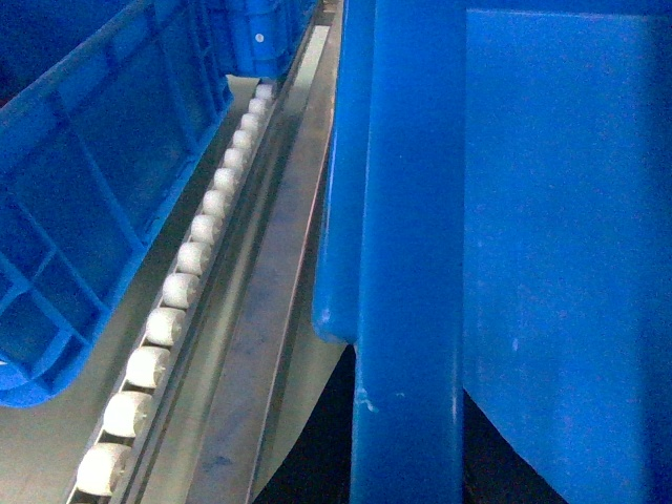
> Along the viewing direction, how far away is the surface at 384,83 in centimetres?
7 cm
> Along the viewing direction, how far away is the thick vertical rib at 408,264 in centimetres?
6 cm
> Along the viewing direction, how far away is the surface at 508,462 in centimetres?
6 cm
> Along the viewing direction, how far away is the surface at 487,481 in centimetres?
6 cm
